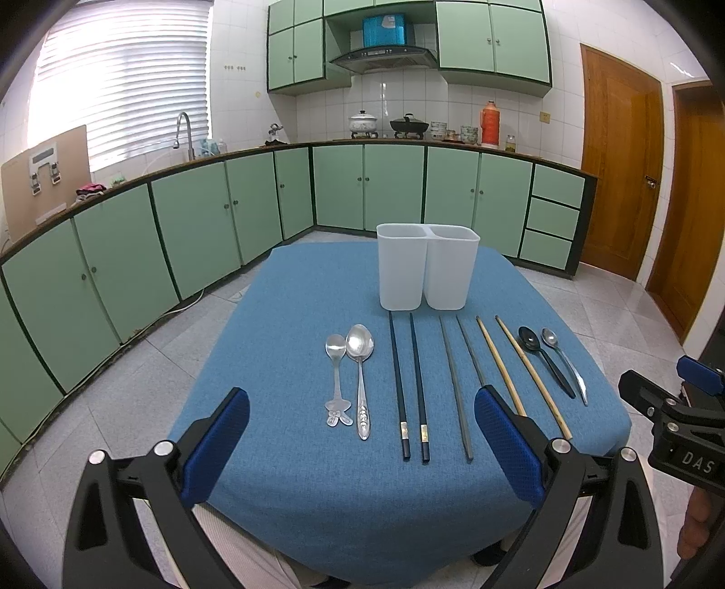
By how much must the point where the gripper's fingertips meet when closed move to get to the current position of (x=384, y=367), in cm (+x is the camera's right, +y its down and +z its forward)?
(2.6, 3.6, 20.4)

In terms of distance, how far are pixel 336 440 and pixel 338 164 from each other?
209.8 cm

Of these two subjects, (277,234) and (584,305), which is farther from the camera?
(277,234)

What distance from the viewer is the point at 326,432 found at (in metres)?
0.258

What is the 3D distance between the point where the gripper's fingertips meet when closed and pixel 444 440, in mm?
172

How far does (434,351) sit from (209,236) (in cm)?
147.0

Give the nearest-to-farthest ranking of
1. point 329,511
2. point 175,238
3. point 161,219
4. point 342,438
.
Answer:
point 329,511 < point 342,438 < point 161,219 < point 175,238

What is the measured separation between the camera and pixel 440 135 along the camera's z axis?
5.224ft

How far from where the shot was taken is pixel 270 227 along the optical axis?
1.821 metres

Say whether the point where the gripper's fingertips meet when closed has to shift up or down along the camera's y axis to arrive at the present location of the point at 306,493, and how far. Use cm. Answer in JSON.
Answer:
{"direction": "down", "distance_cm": 12.9}

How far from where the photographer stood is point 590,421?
235mm

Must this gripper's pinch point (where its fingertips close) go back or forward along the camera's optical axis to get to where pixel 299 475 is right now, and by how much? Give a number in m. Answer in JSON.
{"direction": "forward", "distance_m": 0.088}

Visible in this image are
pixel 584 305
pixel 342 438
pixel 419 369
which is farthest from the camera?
pixel 584 305

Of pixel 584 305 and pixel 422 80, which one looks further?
pixel 422 80

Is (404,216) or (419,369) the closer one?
(419,369)

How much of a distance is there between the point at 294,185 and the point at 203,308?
1155mm

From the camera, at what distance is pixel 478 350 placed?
0.354 meters

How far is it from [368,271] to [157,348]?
1178 millimetres

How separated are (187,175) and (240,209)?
0.444 meters

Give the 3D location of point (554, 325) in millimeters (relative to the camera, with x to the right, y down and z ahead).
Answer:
(327, 27, 393)

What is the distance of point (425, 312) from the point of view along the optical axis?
1.409 feet

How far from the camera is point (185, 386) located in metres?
0.911

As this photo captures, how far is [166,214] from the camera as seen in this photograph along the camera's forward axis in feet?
3.543

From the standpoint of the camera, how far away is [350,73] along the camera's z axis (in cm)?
183.1

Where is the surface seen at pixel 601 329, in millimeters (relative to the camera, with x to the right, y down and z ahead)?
(1355, 114, 1142)

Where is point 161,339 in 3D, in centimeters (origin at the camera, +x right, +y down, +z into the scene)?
(-101.7, 15.4, 112.7)

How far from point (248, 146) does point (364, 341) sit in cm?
235.6
